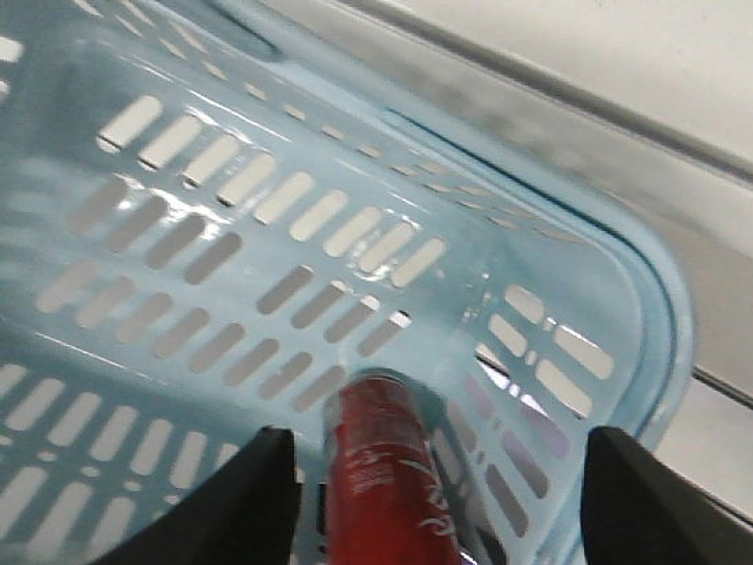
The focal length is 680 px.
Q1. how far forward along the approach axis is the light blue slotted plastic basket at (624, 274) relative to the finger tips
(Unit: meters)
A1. About 0.091 meters

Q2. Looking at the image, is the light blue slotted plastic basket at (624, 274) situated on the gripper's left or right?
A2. Right

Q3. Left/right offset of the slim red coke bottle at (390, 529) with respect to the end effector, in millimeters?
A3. Left: 17 millimeters

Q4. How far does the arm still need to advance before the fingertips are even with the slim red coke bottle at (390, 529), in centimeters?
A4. About 10.9 centimeters

